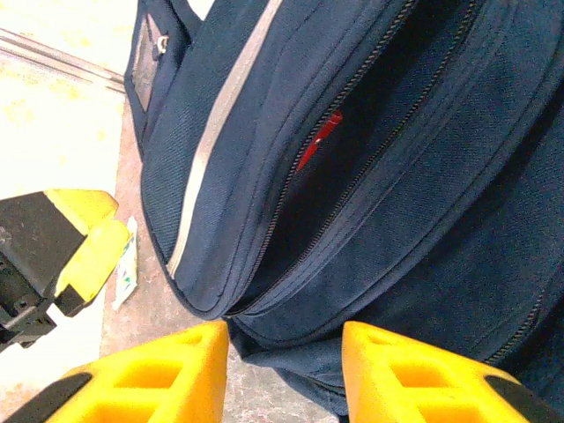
Distance from camera to point <17, 176>: does it exceed 90cm? (yes/no)
No
Could you estimate how far point <85, 317> is from the camera?
About 65cm
I need to know: is point <39, 203> nearer the camera than point <359, 337> is? (yes/no)
No
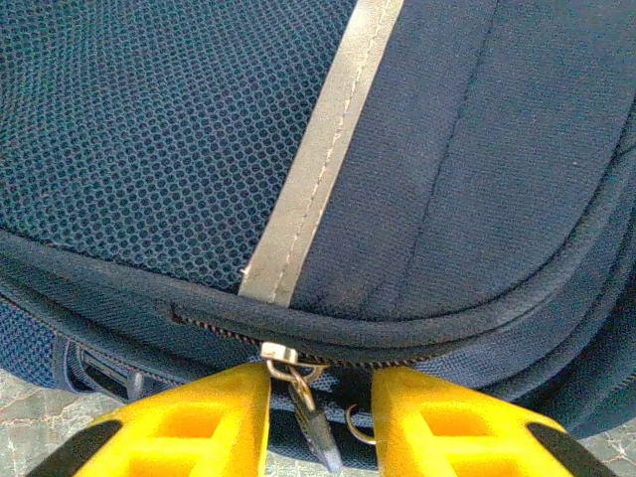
Distance from camera to point <233, 271>: does it exceed 3cm? (yes/no)
Yes
Could you estimate how far point <214, 344> is from the camera?
About 9cm
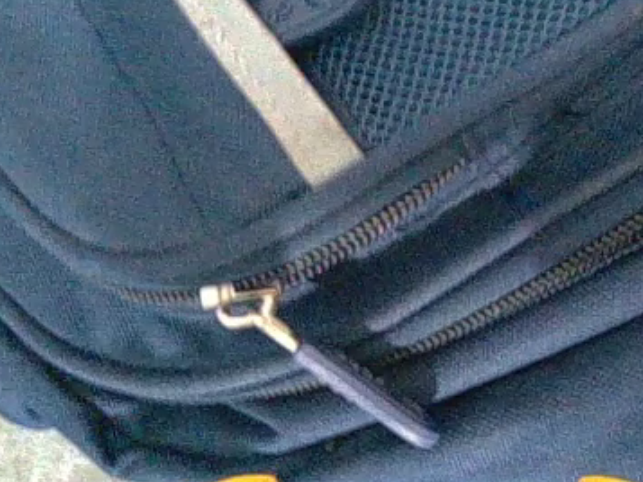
Distance from camera to point <240, 132>: does it exceed 8.6cm? (yes/no)
Yes
Could you estimate how far point <550, 455> is from the camera?
About 13cm
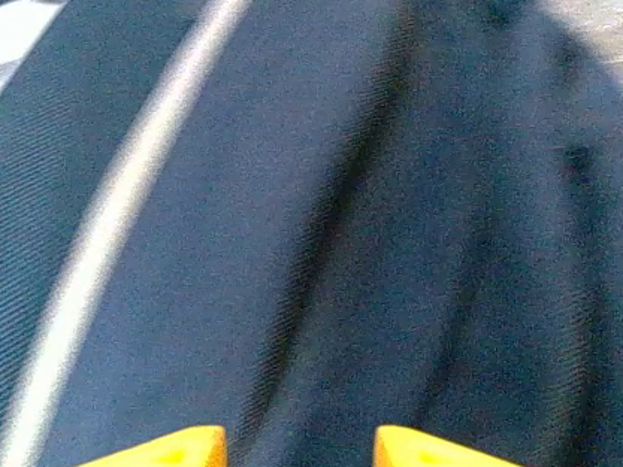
Distance from camera to point <127, 93>: does it exceed 30cm? (yes/no)
No
Could you estimate how far point <492, 263> is from the camera?
About 16cm
